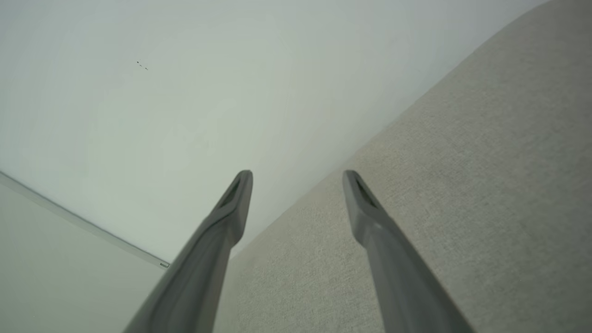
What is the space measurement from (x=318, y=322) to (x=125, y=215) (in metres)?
0.945

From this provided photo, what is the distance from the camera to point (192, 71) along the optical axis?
0.587 meters

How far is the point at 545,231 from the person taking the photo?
0.149 meters

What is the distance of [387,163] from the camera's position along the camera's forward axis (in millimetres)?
336

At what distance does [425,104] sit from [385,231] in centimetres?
37.2

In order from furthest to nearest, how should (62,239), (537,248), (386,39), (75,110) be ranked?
(62,239) → (75,110) → (386,39) → (537,248)

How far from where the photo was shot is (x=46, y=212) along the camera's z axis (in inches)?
32.86

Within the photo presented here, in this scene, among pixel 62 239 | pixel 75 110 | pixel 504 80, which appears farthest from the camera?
pixel 62 239

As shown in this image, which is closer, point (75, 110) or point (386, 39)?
point (386, 39)

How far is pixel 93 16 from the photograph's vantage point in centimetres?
53.4

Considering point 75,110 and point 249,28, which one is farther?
point 75,110

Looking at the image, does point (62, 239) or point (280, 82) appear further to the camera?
point (62, 239)

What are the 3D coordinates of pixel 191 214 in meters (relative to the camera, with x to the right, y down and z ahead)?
(-0.389, 0.190, 0.843)

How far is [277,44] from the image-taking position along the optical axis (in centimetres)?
53.9

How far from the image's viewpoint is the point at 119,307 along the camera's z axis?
2.647ft

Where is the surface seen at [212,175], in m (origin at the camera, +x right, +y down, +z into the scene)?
(-0.272, 0.037, 0.744)

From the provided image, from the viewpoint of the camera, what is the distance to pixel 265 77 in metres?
0.578

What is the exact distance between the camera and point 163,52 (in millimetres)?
569

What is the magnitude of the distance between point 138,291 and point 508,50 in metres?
1.280

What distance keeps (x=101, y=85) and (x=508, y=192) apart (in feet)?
2.926

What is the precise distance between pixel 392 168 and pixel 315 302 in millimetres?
204

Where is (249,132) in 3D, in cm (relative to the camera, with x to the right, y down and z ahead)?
(-13.3, -9.2, 65.7)

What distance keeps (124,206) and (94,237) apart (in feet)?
0.715
